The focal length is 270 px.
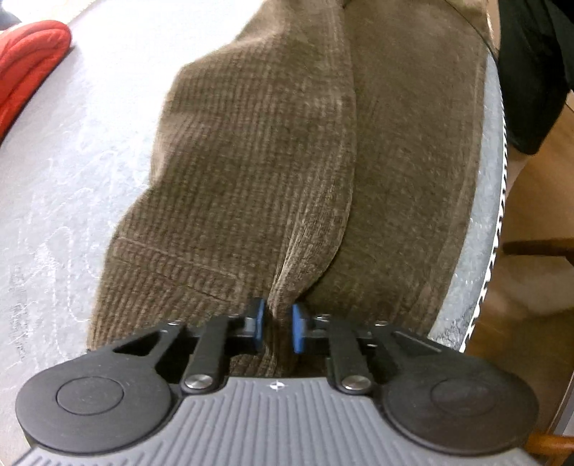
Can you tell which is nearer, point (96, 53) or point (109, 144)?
point (109, 144)

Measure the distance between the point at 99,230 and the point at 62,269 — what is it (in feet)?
0.237

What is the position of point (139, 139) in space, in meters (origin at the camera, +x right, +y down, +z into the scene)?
(-0.160, -0.114, 0.255)

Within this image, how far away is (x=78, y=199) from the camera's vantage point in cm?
24.6

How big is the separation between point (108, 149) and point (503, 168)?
44.3 centimetres

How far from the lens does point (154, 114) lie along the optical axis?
0.263 m

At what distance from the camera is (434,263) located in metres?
0.179

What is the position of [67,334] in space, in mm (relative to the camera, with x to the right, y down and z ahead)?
(-226, 98, 202)

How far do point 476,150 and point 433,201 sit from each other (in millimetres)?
90

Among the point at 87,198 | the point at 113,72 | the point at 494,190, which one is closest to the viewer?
the point at 494,190

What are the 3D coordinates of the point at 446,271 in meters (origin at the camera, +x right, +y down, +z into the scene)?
(0.124, 0.023, 0.177)

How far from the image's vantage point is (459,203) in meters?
0.189

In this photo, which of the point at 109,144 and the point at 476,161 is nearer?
the point at 476,161

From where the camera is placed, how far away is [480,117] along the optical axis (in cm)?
20.7

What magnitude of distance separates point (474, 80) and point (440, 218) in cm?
21.3

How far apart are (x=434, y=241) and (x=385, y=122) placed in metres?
0.105

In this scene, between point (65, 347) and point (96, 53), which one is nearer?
point (65, 347)

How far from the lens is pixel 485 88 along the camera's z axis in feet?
0.728

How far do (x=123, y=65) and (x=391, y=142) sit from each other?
42.9 cm

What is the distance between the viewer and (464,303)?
0.575 feet

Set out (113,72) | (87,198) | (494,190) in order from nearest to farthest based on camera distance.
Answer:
(494,190), (87,198), (113,72)

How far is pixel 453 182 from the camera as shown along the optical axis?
0.192 m

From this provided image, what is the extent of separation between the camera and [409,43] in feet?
0.744
